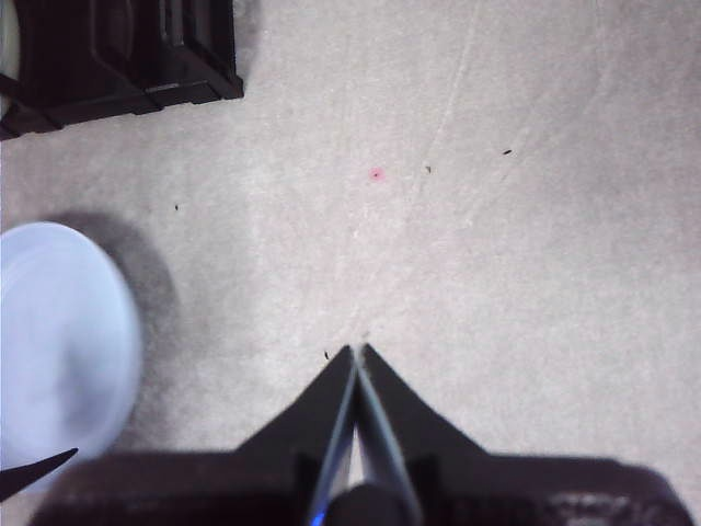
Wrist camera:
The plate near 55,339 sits 401 millimetres from the camera.
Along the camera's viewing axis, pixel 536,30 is 330 millimetres out.
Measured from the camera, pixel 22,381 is 406 millimetres away.
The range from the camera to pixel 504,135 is 329 millimetres.
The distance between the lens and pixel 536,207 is 321 millimetres.
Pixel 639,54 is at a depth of 313 millimetres.
